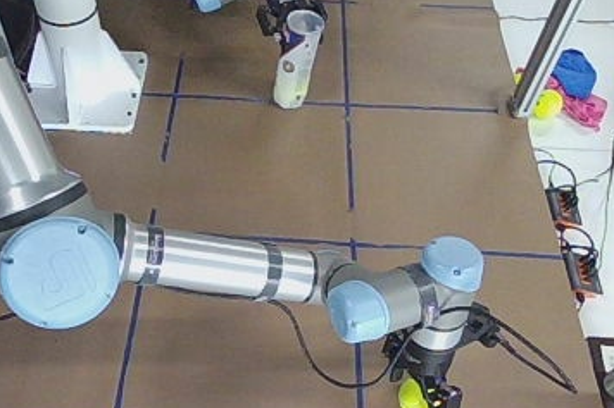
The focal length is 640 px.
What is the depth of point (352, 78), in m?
1.52
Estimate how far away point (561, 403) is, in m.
1.05
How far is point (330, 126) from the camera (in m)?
1.43
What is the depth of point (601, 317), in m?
1.26
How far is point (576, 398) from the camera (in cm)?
105.8
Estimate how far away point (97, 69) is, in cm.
137.3
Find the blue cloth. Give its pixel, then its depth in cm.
(575, 73), 167.1 cm
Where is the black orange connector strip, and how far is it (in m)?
(582, 265), 1.288 m
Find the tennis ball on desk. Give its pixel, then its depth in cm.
(549, 105), 155.0 cm
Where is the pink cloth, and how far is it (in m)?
(590, 111), 1.581 m
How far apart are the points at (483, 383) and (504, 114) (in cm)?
67.8
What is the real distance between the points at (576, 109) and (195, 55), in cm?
95.3
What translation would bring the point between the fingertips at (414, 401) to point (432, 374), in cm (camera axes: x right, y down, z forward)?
-0.6, -6.4, -10.6
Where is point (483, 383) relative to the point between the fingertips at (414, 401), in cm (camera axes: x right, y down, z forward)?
13.4, -1.8, 6.0
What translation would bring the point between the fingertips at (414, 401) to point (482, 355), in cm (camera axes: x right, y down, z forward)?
14.2, -6.0, 9.0
